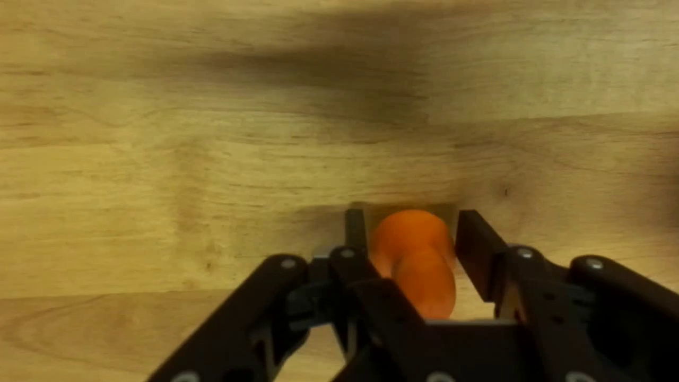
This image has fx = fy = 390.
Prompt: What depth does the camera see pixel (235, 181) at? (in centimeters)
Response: 16.8 centimeters.

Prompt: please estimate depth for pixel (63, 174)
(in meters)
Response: 0.168 meters.

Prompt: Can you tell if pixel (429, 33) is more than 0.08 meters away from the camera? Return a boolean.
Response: True

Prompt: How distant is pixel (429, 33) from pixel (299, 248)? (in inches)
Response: 4.1 inches.

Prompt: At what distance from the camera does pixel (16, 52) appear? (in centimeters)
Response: 15.0 centimeters.

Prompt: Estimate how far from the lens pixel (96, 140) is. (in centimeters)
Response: 16.2 centimeters.

